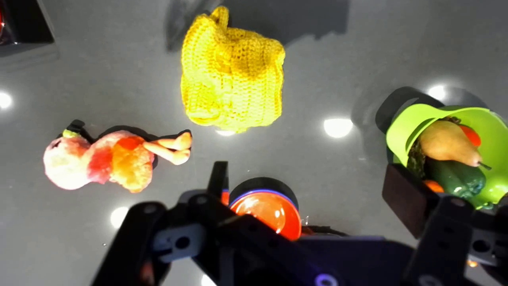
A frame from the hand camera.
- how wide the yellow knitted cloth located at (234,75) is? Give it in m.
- 0.16 m
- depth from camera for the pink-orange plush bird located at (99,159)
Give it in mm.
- 442 mm
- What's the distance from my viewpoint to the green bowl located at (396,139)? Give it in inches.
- 17 in
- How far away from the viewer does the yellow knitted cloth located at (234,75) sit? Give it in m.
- 0.43 m
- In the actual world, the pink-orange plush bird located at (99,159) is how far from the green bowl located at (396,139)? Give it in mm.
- 453 mm
